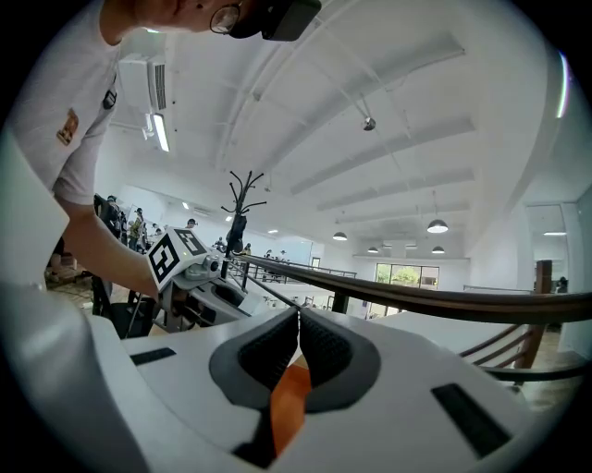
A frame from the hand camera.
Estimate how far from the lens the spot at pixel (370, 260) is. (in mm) 7485 millimetres
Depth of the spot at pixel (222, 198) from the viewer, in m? 6.716 metres
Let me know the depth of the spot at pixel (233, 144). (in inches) 134.8 inches
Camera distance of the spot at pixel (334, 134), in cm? 312.2 centimetres
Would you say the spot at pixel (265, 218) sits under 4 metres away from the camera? nope
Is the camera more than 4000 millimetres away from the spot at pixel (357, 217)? yep
